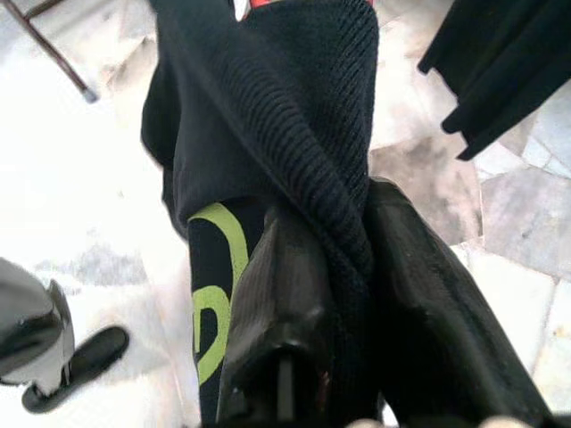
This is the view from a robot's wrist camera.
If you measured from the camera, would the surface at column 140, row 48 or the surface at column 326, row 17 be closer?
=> Of the surface at column 140, row 48 and the surface at column 326, row 17, the one in front from the camera's view is the surface at column 326, row 17.
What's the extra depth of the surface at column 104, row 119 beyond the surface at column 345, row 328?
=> With the surface at column 345, row 328 set to zero depth, the surface at column 104, row 119 sits at 33.6 inches.
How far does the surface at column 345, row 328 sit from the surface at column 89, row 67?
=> Going straight from the surface at column 89, row 67 to the surface at column 345, row 328 covers 44.9 inches.
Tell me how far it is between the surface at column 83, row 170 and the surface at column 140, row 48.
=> Taking depth into account, the surface at column 83, row 170 and the surface at column 140, row 48 are 16.2 inches apart.
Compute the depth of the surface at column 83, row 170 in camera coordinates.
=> From the lens, the surface at column 83, row 170 is about 33.5 inches away.
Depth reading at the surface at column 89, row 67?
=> The distance between the lens and the surface at column 89, row 67 is 38.5 inches.
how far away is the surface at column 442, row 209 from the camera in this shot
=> The photo places the surface at column 442, row 209 at a depth of 35.5 inches.
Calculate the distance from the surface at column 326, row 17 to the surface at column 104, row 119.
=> The estimated distance from the surface at column 104, row 119 to the surface at column 326, row 17 is 38.3 inches.
